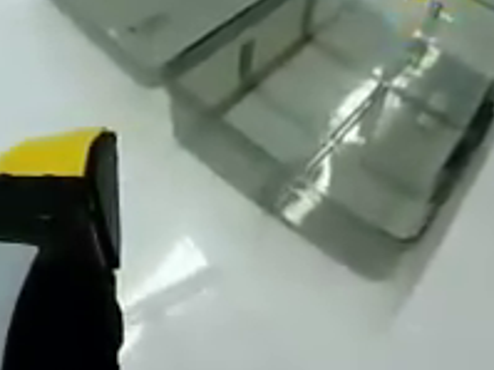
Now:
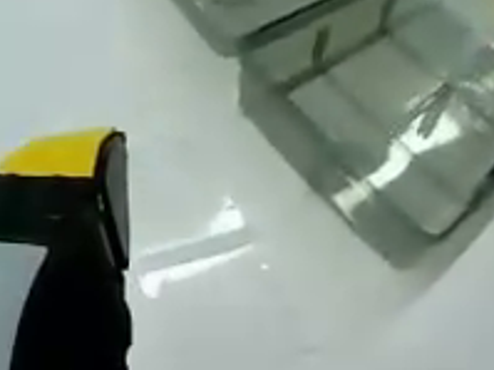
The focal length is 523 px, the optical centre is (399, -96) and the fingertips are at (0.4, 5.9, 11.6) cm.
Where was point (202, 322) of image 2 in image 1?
[175, 356]
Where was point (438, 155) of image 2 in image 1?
[386, 155]
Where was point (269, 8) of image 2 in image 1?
[187, 30]
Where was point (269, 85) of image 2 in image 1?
[201, 110]
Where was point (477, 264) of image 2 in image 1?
[451, 260]
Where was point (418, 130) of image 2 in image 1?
[360, 133]
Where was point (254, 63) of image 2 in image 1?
[182, 90]
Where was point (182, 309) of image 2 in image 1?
[155, 346]
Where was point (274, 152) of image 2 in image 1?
[219, 180]
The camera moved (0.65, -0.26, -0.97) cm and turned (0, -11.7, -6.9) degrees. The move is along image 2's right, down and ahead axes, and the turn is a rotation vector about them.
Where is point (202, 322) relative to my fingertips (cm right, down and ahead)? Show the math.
Match in image 1: (175, 356)
Lens distortion: too large to triangulate
Estimated depth ≈ 13.6 cm
Right of the camera ≈ -7.2 cm
Down from the camera ≈ 15.3 cm
From the fingertips = (right, down, depth) - fingertips = (-7.2, 15.3, 13.6) - (0.4, 5.9, 11.6) = (-7.6, 9.4, 2.0) cm
Is that point where the fingertips would close? no
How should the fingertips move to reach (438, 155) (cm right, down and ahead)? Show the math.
Match in image 1: (386, 155)
Lens distortion: too large to triangulate
Estimated depth ≈ 23.3 cm
Right of the camera ≈ 1.9 cm
Down from the camera ≈ 12.2 cm
From the fingertips = (right, down, depth) - fingertips = (1.9, 12.2, 23.3) - (0.4, 5.9, 11.6) = (1.5, 6.3, 11.7) cm
Is that point where the fingertips would close? no
